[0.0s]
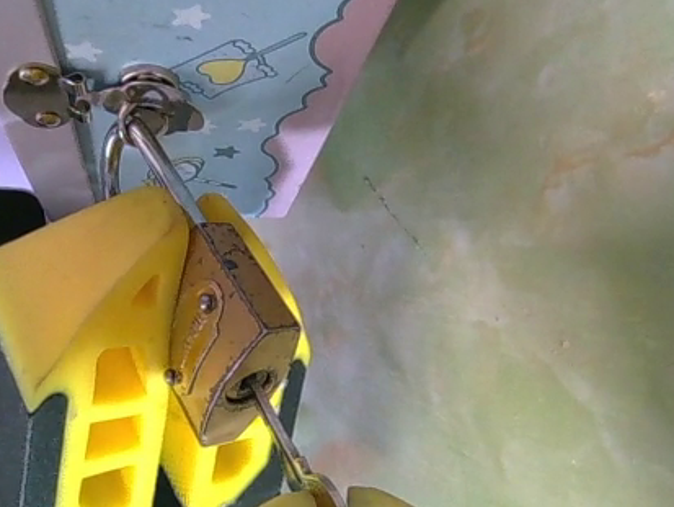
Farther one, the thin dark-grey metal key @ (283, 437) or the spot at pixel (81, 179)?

spot at pixel (81, 179)

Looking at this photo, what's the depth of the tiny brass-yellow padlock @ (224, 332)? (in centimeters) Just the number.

9.9

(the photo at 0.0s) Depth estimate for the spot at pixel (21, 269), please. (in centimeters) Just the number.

10.8

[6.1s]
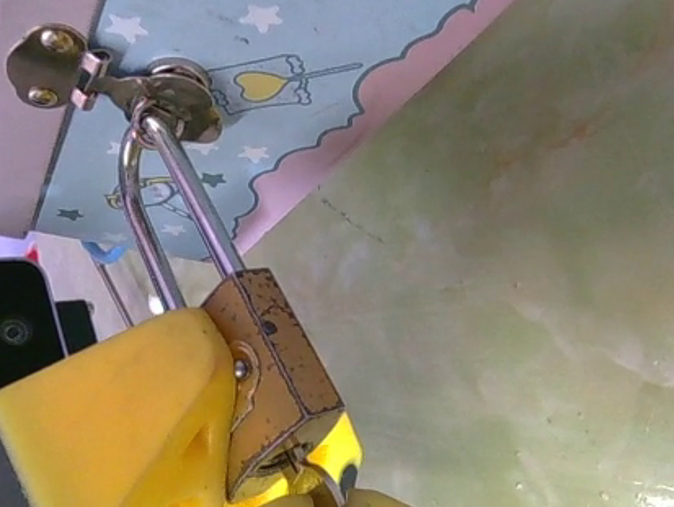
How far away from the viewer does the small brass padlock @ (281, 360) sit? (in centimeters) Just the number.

9.1

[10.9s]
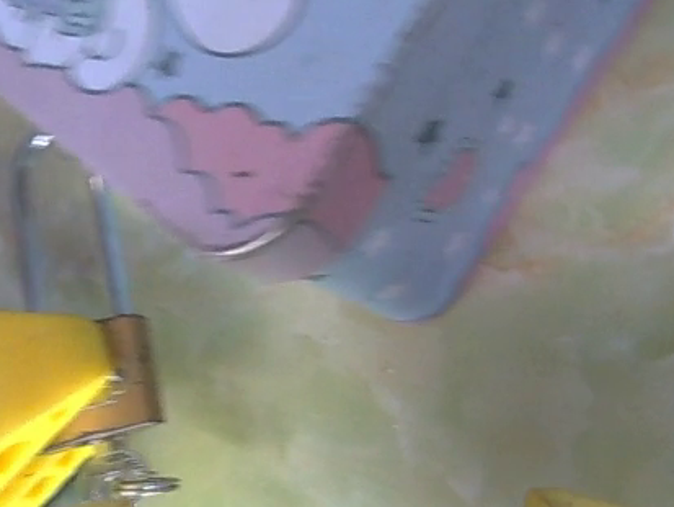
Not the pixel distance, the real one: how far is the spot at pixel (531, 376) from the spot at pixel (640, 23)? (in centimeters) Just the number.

8.3

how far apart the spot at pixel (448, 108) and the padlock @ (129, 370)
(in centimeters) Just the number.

8.9

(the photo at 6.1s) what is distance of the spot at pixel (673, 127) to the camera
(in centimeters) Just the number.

12.6

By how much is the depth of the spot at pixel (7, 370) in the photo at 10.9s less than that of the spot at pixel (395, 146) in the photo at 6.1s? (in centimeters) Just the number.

6.6

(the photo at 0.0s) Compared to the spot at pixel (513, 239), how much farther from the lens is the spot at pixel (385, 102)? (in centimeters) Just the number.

4.4

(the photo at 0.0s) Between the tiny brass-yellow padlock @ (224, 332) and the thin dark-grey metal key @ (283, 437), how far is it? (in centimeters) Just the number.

2.1

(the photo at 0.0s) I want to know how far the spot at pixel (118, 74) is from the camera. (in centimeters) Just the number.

12.5

